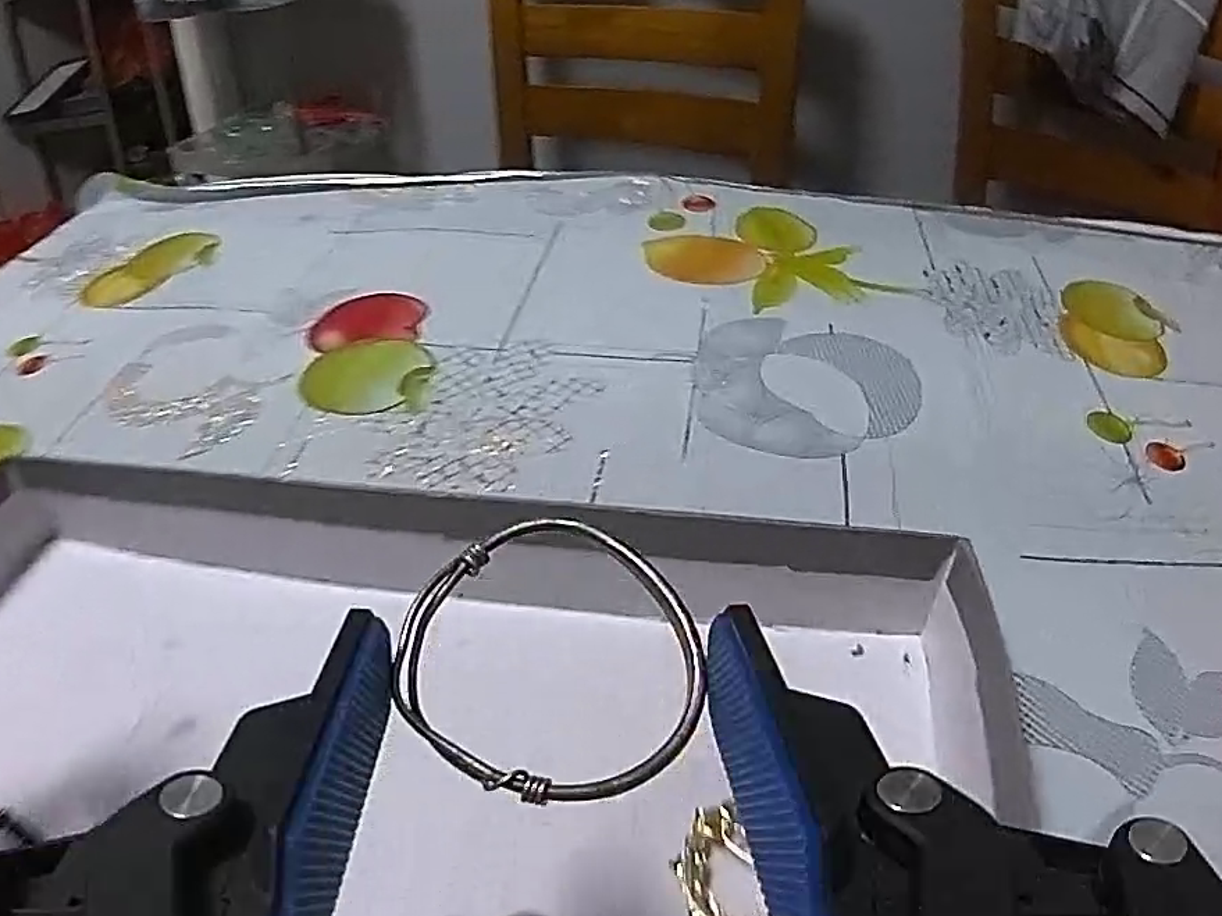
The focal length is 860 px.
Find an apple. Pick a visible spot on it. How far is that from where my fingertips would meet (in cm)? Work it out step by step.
Where the fingertips would meet: at (549, 661), depth ~ 12.9 cm
Apple: at (385, 313), depth ~ 37.4 cm
Ahead = object depth - fingertip depth = 37.4 - 12.9 = 24.5 cm
Right of the fingertips ~ -7.1 cm
Down from the fingertips ~ -8.6 cm
Straight-line distance = sqrt(ahead**2 + right**2 + down**2) = sqrt(24.5**2 + (-7.1)**2 + (-8.6)**2) = 26.9 cm
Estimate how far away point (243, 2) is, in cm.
96.6
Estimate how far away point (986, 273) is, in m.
0.370
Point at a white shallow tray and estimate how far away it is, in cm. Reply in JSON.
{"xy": [123, 608], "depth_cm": 23.8}
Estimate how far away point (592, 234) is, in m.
0.422
